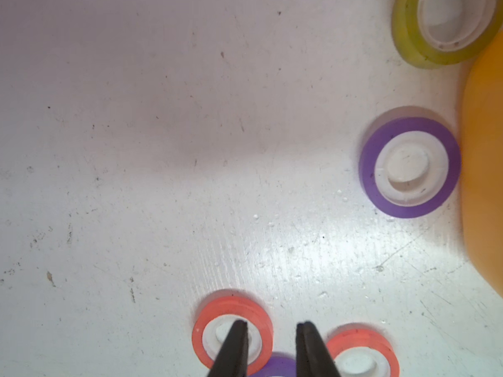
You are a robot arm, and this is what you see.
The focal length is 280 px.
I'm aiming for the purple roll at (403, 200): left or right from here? right
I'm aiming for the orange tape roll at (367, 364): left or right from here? right
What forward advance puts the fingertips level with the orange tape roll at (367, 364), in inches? roughly 2.2 in
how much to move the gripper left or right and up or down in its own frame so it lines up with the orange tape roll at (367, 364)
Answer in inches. right by 2.7 in, down by 4.1 in
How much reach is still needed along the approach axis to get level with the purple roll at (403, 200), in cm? roughly 7.5 cm
